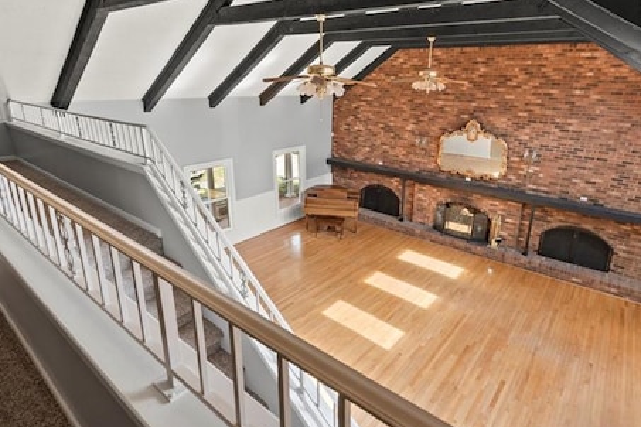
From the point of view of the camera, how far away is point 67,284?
2.03 meters

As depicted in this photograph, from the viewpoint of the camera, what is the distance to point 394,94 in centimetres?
730

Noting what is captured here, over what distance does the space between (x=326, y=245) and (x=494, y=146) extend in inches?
150

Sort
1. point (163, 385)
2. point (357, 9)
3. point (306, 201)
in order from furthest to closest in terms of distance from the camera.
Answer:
point (306, 201), point (357, 9), point (163, 385)

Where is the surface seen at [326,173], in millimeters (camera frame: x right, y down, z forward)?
(201, -1092, 8934)

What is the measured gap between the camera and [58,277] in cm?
209

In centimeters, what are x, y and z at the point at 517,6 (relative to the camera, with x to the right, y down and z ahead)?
(200, -211, 317)

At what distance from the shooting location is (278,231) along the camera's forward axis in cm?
796

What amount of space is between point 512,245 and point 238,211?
18.0 ft

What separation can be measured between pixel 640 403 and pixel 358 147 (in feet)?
21.1

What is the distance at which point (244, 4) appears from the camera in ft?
12.5

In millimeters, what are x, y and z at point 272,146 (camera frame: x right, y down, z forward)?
(-1016, -1535, 7721)

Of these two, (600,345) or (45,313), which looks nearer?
(45,313)

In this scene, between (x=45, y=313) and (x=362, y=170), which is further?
(x=362, y=170)

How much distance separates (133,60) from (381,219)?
5547mm

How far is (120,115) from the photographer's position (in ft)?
18.6

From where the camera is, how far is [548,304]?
5.18 m

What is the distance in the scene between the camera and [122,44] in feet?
14.2

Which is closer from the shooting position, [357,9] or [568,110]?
[357,9]

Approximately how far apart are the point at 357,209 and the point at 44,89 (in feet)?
17.9

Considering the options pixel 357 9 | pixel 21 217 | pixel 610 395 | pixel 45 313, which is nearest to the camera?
pixel 45 313

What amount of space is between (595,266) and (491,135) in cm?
287

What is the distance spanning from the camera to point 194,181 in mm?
7037
